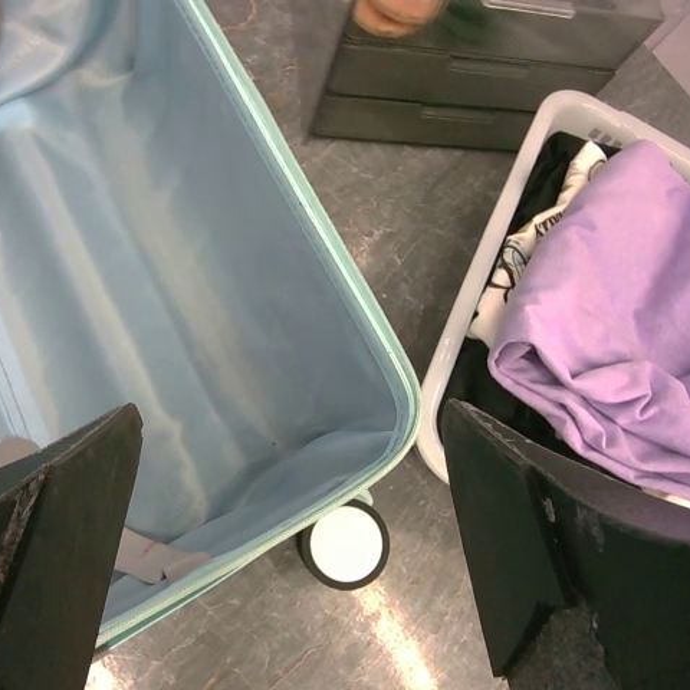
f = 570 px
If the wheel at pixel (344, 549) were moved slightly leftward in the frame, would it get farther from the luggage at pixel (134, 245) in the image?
no
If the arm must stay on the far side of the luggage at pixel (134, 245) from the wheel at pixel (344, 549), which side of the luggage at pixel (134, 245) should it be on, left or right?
left
